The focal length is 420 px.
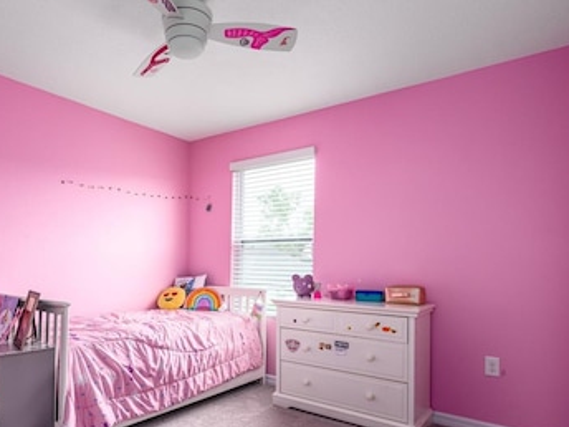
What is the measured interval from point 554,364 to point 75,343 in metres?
2.87

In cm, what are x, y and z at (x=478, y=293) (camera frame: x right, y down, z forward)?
(125, 56, 300)

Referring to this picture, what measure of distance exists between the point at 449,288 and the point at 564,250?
67cm

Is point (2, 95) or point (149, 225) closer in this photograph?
point (2, 95)

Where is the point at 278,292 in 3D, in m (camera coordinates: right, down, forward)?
(-0.09, 0.75, 3.87)

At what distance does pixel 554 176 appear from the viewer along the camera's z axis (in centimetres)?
287

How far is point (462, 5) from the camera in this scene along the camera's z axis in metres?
2.47

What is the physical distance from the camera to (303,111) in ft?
12.6

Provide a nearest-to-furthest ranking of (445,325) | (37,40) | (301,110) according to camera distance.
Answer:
(37,40) → (445,325) → (301,110)

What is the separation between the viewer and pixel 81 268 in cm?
328

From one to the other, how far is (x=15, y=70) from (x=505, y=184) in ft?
11.2

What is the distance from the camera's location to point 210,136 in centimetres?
444

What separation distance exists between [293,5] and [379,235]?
5.78ft

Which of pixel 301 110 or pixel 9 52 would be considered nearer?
pixel 9 52

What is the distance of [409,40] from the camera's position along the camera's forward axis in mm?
2777

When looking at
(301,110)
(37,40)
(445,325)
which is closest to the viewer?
(37,40)

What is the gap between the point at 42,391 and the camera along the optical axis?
1976mm

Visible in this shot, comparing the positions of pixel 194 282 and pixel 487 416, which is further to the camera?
pixel 194 282

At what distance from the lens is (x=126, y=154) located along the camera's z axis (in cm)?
380

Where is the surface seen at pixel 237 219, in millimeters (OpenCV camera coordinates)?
(-507, 73, 4165)

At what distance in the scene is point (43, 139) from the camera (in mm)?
3100

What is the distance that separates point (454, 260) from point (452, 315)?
38 cm

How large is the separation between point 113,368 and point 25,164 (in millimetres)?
1738
